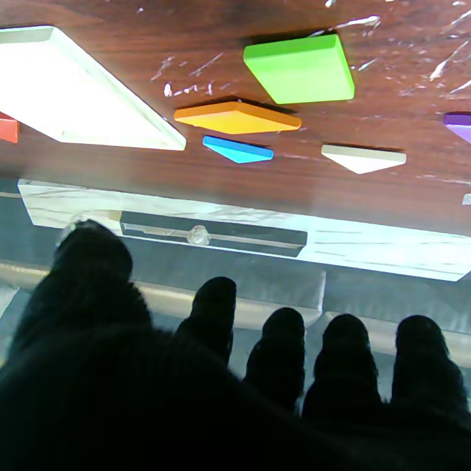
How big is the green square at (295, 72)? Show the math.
Physical size ≈ 4.8 cm
Endpoints: (257, 77), (347, 66)
Size in pixels = √((347 − 257)² + (77 − 66)²) = 91 px
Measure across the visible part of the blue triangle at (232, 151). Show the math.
Physical size ≈ 6.0 cm
Endpoints: (203, 145), (269, 159)
Size in pixels = √((269 − 203)² + (159 − 145)²) = 67 px
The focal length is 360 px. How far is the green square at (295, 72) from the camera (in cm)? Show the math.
Distance from the camera = focal length × physical size / size in pixels = 360 × 4.8 / 91 = 19.0 cm
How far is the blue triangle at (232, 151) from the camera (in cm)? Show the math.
Distance from the camera = focal length × physical size / size in pixels = 360 × 6.0 / 67 = 32.2 cm
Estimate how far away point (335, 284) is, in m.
0.62
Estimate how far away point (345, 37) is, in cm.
17.1
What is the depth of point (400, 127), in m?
0.25
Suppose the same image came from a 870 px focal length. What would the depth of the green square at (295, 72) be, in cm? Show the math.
Distance from the camera = focal length × physical size / size in pixels = 870 × 4.8 / 91 = 45.9 cm
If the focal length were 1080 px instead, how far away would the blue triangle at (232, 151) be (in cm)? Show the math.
Distance from the camera = focal length × physical size / size in pixels = 1080 × 6.0 / 67 = 96.7 cm
